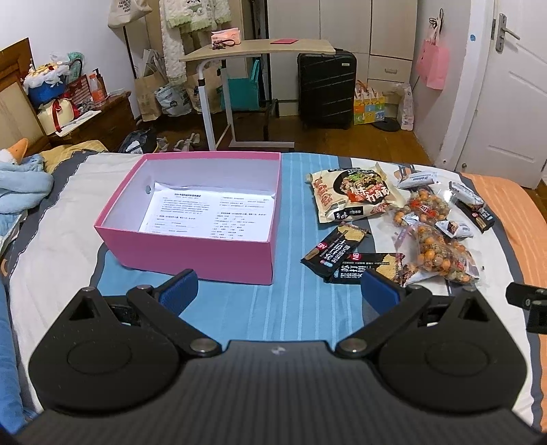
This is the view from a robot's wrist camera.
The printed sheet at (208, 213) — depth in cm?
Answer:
Approx. 50 cm.
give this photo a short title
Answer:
snack packets and a pink box
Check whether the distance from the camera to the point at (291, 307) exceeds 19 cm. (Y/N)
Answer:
Y.
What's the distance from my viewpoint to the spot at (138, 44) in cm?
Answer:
Approx. 136 cm.
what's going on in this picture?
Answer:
a black gripper is held over a bed or table with a pink box and a bunch of food packets on it, in a room with a desk, cabinets and a white door.
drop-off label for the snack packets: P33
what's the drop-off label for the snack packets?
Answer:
P33
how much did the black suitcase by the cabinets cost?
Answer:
can't tell from the photo
